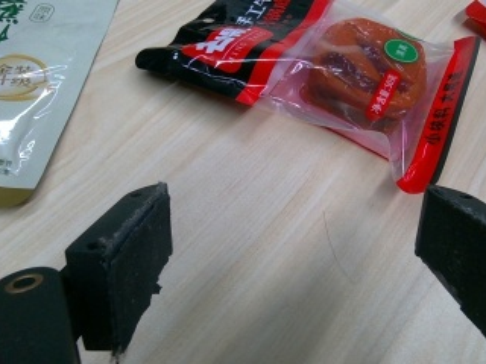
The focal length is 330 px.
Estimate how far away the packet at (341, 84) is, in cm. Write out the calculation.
Actual span ≈ 14.2 cm
Opposite edges: (176, 36), (455, 118)
Span in pixels = √((455 - 176)² + (118 - 36)²) = 291 px
Distance = focal length × actual span / span in pixels = 330 × 14.2 / 291 = 16.1 cm
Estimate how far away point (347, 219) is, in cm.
14.4
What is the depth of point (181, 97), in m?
0.167
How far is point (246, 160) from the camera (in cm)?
15.3
